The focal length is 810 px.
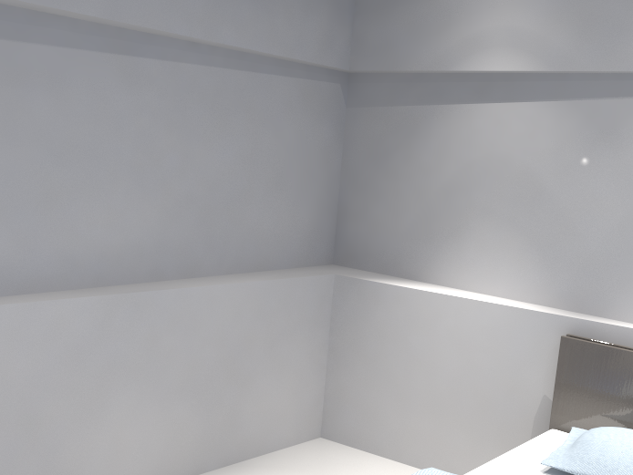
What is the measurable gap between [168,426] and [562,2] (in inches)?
103

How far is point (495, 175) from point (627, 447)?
4.87ft

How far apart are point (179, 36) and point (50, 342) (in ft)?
4.60

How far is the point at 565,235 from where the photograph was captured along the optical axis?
3837 mm

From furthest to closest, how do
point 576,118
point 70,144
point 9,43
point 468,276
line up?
point 468,276
point 576,118
point 70,144
point 9,43

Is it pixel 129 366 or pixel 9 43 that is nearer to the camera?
pixel 9 43

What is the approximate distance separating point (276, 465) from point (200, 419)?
502mm

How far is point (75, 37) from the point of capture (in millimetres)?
3156

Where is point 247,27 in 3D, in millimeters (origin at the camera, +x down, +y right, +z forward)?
(-982, -322, 3747)

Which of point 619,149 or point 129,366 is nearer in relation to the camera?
point 129,366

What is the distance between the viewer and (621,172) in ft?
12.0

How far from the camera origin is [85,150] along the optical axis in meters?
3.27

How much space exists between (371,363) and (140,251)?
1.40 meters

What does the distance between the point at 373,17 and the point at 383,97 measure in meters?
0.43

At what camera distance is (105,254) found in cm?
342

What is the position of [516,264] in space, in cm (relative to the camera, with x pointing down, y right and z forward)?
(13, 97, 399)

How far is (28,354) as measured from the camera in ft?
9.98

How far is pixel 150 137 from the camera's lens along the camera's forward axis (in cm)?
352

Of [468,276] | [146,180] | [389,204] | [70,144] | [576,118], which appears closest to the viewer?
[70,144]

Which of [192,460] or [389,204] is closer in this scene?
[192,460]

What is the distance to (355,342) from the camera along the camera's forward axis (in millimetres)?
4292

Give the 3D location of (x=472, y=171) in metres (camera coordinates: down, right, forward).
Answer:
(-0.33, 0.78, 4.12)

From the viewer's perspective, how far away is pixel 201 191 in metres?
3.80
